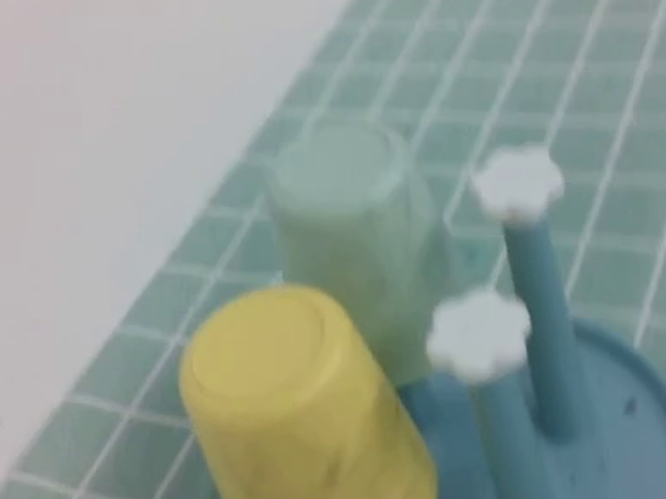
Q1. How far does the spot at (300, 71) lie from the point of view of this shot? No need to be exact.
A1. I'd say 67 centimetres.

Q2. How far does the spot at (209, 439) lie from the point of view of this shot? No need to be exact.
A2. I'd say 33 centimetres.

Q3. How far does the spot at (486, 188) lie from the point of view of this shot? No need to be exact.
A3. I'd say 35 centimetres.

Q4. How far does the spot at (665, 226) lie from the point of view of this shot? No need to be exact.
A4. I'd say 50 centimetres.

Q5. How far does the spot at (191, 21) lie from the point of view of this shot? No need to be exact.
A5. I'd say 57 centimetres.

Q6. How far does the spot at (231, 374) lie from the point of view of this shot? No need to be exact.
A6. I'd say 32 centimetres.

